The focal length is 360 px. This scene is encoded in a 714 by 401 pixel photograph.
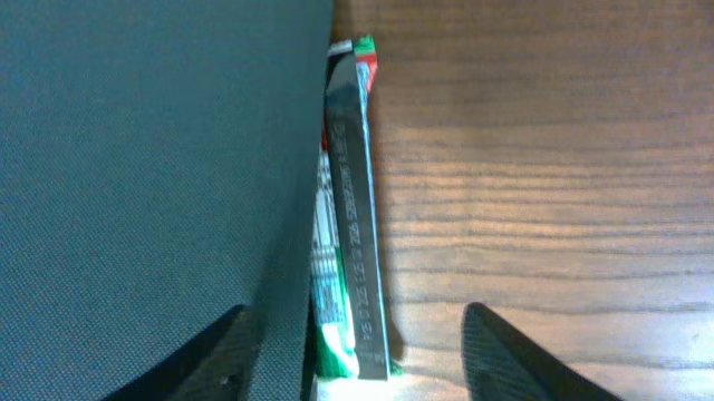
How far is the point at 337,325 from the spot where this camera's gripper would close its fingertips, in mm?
48

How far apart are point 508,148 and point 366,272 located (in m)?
0.07

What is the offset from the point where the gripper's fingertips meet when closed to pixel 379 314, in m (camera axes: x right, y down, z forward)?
(0.010, 0.010, 0.045)

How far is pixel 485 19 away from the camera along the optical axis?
0.13 m

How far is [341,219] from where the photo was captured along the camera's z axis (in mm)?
130

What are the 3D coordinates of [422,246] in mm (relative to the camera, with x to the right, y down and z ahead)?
(29, 20, 152)

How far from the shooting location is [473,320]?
0.09 metres

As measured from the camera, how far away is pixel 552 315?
0.523 feet

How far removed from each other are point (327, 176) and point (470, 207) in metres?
0.06

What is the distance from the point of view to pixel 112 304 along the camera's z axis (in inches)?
4.33

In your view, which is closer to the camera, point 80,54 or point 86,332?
point 86,332

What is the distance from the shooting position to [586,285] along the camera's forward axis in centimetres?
15.5

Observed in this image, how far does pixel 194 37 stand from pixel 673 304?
225 mm

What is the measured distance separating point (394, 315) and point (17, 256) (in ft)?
0.46

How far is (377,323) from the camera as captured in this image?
141 millimetres

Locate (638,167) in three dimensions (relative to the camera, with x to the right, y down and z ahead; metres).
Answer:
(0.112, -0.012, 0.141)

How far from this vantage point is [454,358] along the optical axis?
16.6cm

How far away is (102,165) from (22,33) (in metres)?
0.06

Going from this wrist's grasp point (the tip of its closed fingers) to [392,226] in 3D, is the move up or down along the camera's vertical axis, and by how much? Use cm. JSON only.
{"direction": "up", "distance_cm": 2.3}

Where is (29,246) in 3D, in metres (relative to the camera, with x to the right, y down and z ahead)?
(-0.107, 0.016, 0.118)

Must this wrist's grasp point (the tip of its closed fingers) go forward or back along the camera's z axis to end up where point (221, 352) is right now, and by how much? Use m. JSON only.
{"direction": "back", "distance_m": 0.022}

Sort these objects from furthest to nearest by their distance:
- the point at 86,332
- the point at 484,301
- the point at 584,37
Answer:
the point at 484,301, the point at 584,37, the point at 86,332

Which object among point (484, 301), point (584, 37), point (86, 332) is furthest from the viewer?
point (484, 301)

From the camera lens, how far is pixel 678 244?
0.490 feet

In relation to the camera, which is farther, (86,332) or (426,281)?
(426,281)

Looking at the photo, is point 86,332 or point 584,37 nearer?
point 86,332

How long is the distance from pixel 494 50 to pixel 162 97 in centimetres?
12.5
